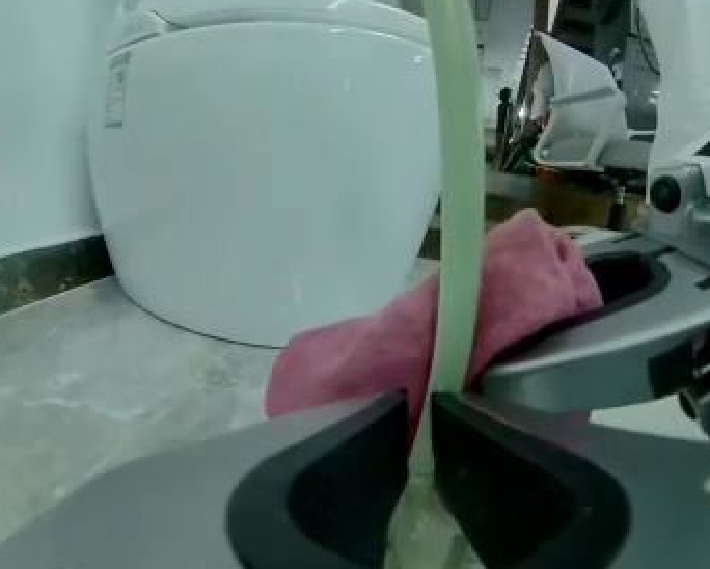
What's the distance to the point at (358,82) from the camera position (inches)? 11.6 inches
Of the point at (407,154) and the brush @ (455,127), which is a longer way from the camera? The point at (407,154)
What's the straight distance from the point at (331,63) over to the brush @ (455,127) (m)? 0.274 meters
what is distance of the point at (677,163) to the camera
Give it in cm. 9.6 centimeters
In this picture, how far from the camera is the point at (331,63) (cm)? 28.2 centimeters
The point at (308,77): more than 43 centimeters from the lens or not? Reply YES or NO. NO
